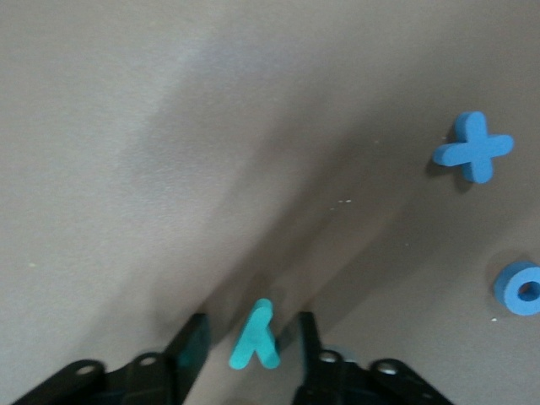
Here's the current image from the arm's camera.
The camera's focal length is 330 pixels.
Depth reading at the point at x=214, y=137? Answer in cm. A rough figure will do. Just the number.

14

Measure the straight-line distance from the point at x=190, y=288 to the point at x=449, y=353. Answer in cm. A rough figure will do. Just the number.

13

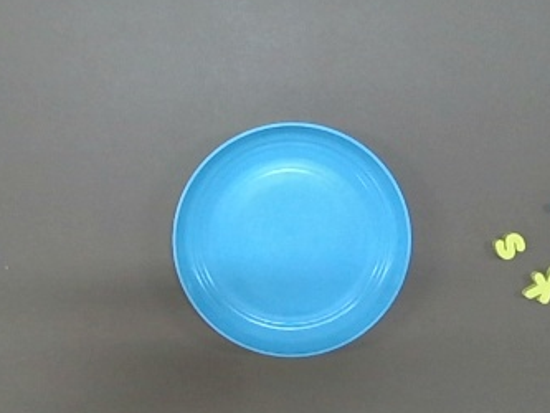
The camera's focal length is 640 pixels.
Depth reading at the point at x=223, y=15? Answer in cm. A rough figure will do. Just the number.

54

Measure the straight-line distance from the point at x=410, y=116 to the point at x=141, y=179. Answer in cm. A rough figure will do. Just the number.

24

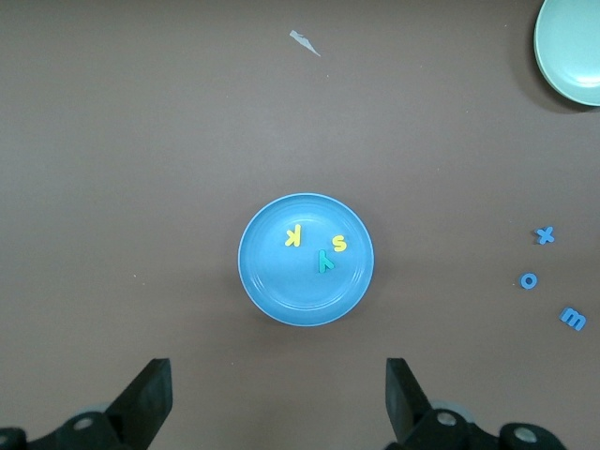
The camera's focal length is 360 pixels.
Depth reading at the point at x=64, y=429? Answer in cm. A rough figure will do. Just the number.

10

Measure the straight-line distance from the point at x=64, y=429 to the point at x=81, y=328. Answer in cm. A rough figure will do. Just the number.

54

